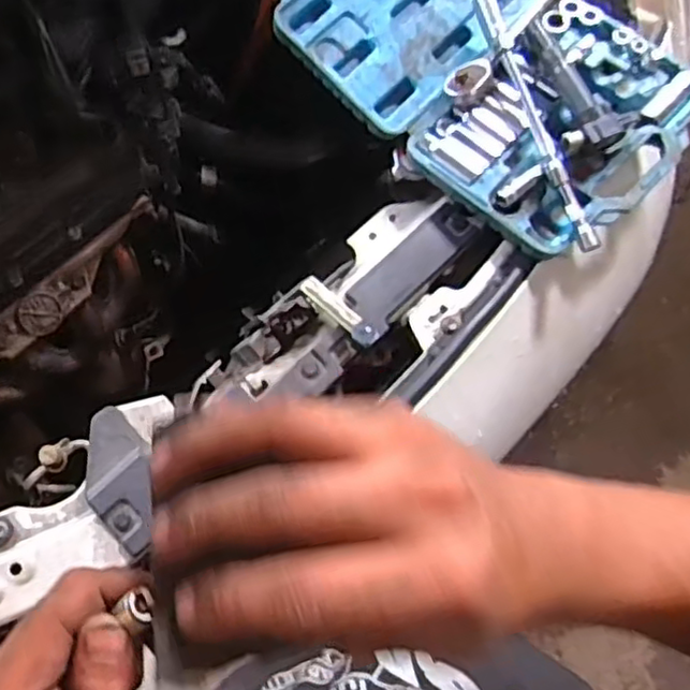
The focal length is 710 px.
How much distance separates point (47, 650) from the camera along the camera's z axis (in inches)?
8.80

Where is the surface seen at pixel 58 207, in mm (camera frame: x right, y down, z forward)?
(-298, -144, 689)

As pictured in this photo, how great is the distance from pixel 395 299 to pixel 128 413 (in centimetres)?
26.8

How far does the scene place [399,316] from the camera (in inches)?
26.81

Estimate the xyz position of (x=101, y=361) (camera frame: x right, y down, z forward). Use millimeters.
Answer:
(-303, 20, 837)

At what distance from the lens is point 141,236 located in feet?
3.152

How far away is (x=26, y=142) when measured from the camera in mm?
665

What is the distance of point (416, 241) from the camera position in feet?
2.349

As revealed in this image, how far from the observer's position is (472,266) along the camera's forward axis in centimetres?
70.4

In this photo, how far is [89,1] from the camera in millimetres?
686

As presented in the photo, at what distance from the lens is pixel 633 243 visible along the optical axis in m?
0.830

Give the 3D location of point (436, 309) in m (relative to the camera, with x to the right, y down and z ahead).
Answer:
(0.076, -0.034, 0.680)

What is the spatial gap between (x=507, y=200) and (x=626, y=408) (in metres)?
1.266

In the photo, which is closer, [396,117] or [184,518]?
[184,518]

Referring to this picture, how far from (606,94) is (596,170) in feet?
0.253

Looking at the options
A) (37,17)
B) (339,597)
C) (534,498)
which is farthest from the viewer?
(37,17)

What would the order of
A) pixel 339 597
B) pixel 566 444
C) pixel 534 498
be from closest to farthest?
pixel 339 597 < pixel 534 498 < pixel 566 444

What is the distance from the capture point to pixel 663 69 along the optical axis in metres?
0.746

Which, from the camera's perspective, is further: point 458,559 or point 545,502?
point 545,502

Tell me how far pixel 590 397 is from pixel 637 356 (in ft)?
0.893

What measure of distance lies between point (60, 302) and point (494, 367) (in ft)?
1.496

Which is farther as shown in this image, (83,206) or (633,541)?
(83,206)

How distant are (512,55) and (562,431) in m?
1.004
